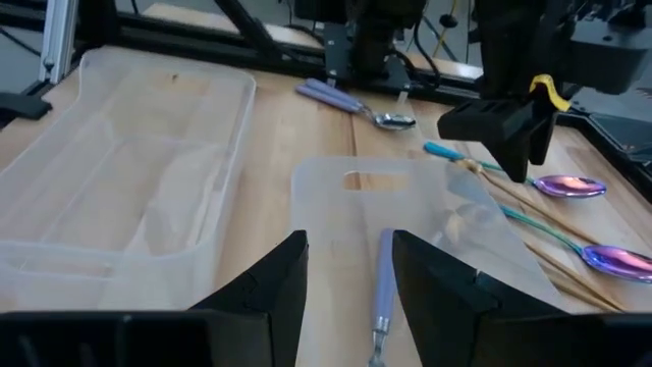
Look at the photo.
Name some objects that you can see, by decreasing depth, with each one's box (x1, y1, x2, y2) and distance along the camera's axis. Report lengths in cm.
silver spoon: [295, 78, 416, 130], 46.2 cm
iridescent spoon: [424, 142, 606, 199], 39.4 cm
translucent plastic cutting board: [291, 157, 560, 367], 32.3 cm
iridescent spoon: [500, 205, 652, 283], 31.1 cm
wooden chopstick: [525, 242, 627, 312], 30.4 cm
clear plastic container: [0, 48, 256, 310], 27.4 cm
purple handled utensil: [368, 228, 396, 367], 25.5 cm

